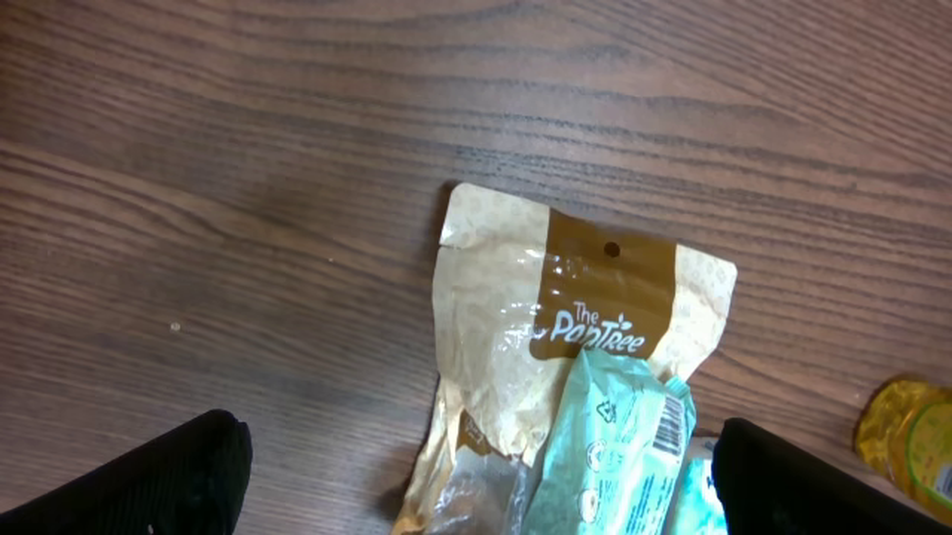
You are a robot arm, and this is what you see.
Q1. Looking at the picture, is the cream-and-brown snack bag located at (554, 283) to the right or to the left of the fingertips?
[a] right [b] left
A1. [a]

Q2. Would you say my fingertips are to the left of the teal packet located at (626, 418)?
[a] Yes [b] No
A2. [a]

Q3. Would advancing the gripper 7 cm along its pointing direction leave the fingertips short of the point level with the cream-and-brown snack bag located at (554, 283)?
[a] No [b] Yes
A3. [b]

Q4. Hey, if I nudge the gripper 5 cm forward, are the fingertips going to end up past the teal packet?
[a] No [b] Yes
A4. [a]

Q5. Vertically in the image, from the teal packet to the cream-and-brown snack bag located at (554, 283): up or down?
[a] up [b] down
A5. [a]

